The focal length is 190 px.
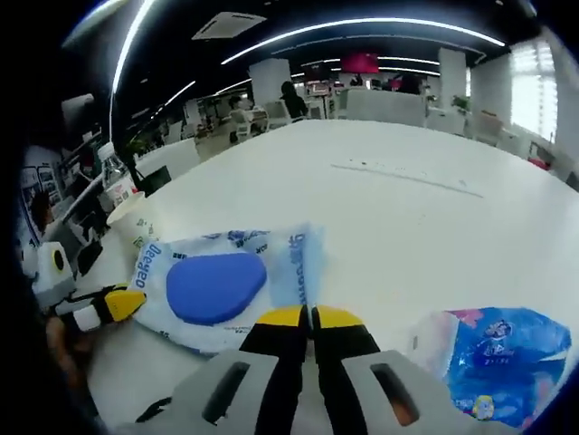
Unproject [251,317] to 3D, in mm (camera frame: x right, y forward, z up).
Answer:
(-42, 124, -71)

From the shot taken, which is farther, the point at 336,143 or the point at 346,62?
the point at 346,62

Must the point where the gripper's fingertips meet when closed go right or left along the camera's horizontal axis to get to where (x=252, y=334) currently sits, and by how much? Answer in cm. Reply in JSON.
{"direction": "left", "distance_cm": 3.7}

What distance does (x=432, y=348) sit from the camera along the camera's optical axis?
8.8cm

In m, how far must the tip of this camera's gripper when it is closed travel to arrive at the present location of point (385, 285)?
0.06

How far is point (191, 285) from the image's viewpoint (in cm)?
14.4

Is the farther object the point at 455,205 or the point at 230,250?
the point at 455,205

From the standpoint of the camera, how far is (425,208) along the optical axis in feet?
0.72

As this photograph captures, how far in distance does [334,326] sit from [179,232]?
0.27 meters

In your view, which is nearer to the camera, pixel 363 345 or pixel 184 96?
pixel 363 345

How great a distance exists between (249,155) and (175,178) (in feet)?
5.18

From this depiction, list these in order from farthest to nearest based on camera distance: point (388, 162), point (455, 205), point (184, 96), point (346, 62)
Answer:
point (184, 96) > point (346, 62) > point (388, 162) > point (455, 205)

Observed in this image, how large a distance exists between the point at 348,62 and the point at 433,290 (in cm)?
361.3

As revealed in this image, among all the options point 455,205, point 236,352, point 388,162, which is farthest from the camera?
point 388,162

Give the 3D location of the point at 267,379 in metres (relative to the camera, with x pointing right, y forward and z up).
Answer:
(-0.014, 0.047, -0.053)

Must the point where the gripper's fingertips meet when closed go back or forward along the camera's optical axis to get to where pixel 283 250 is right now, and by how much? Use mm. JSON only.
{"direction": "forward", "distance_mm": 49}

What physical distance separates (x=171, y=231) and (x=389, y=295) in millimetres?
312

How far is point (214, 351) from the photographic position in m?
0.10

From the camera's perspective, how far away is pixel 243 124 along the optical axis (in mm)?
3124

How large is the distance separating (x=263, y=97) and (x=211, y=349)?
5.25 m

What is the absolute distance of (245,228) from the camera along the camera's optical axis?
23.3 centimetres

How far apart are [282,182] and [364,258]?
206 mm

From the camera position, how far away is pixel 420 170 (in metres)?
0.31

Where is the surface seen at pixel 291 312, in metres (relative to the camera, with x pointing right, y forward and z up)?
(-0.009, 0.098, -0.050)

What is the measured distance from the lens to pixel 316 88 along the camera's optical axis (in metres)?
3.13

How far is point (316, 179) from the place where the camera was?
318mm

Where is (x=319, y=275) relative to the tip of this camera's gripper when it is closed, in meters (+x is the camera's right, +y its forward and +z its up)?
(-0.001, 0.036, 0.008)
